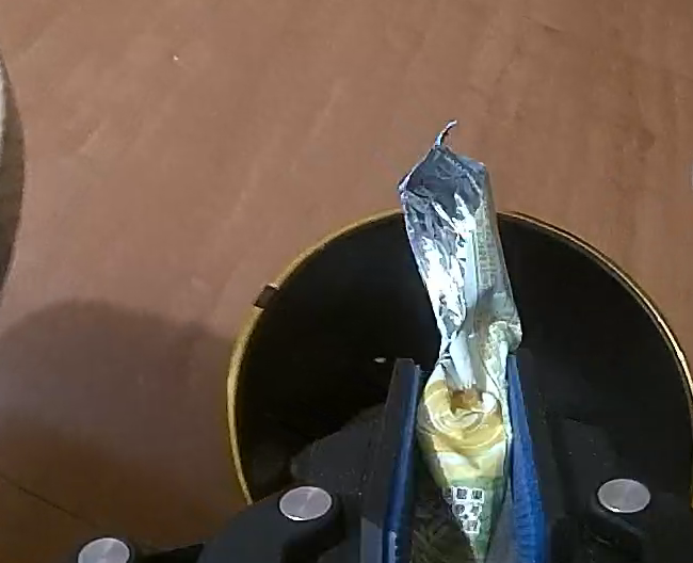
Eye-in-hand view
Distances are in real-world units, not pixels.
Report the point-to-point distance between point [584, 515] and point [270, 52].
Around 0.779 meters.
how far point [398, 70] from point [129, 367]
Around 0.477 meters.
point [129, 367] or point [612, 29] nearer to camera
Point [129, 367].
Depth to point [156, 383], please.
Around 0.565 meters.
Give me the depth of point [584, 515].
Around 0.075 meters.
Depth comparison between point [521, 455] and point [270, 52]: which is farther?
Point [270, 52].
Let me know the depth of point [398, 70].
Around 0.783 meters.
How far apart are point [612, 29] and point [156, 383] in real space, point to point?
Around 0.802 meters.
